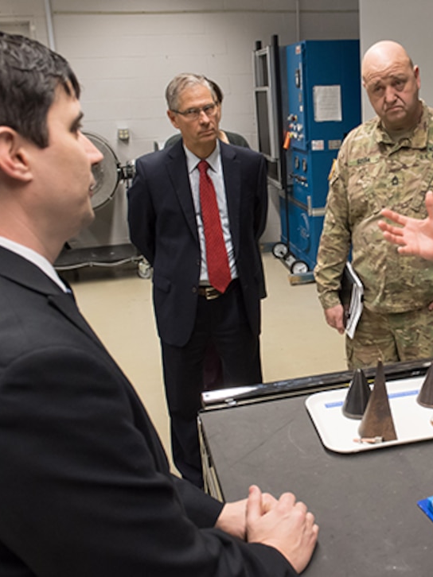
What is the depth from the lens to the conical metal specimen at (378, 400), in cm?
134.2
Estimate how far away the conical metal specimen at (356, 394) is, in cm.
145.6
